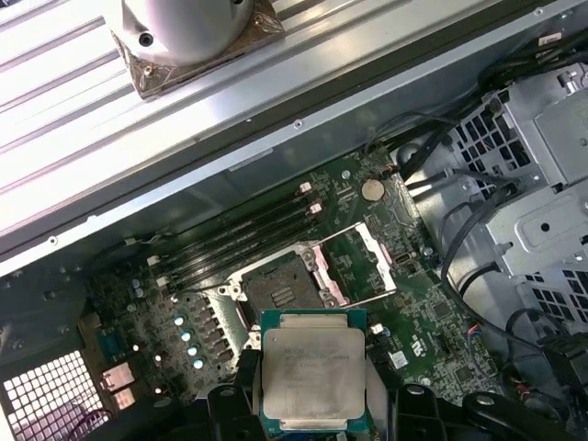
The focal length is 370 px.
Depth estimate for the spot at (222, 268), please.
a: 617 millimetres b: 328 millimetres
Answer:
b
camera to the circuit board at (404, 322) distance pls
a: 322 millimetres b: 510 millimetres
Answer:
a
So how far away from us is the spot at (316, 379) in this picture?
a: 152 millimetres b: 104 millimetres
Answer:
a
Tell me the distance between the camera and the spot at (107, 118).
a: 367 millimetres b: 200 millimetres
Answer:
a
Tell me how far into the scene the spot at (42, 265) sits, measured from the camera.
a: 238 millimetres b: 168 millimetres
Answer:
a
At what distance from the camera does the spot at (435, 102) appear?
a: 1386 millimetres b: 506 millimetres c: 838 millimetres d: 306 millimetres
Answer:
d
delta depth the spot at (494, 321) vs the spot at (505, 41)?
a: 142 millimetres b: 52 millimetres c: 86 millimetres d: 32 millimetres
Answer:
a
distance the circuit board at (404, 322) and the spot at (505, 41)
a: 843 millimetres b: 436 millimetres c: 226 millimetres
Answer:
c
